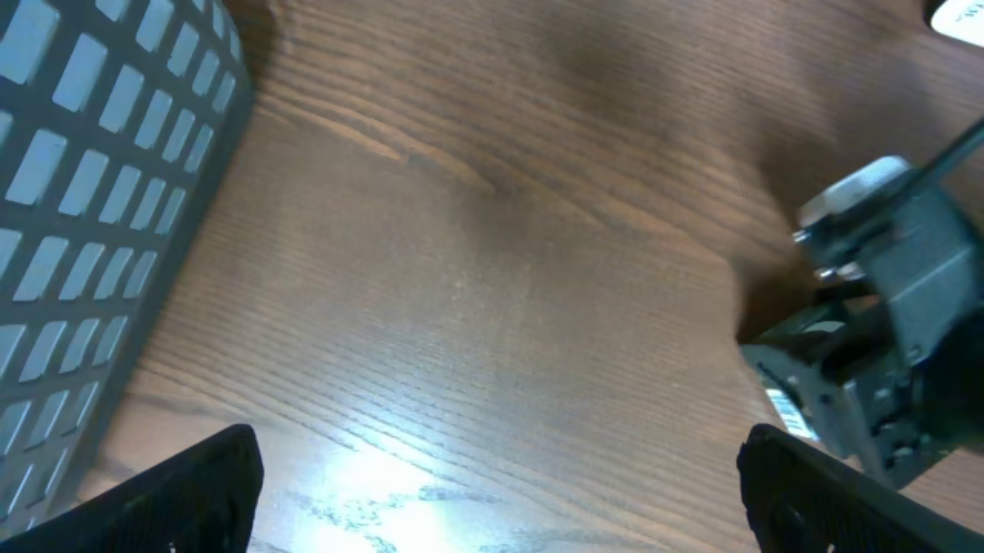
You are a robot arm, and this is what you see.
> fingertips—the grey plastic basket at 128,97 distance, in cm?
20.9 cm
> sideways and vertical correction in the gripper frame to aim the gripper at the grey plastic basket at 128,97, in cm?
left by 14.8 cm / up by 5.0 cm
